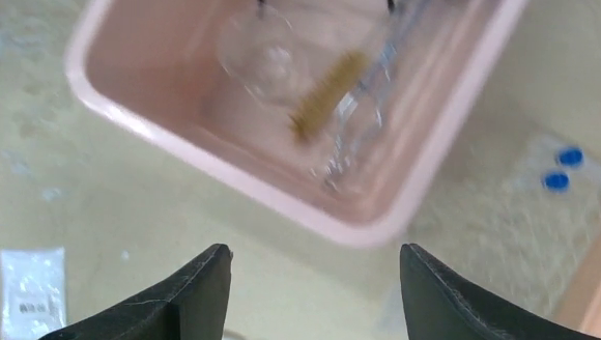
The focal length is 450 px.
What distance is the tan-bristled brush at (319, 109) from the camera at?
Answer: 38.4 cm
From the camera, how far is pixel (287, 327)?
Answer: 38.4 cm
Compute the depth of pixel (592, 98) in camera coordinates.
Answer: 37.4 cm
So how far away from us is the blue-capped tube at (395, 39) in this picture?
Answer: 38.4 cm
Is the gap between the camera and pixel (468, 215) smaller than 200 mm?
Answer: no
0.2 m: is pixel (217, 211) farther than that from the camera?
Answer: yes
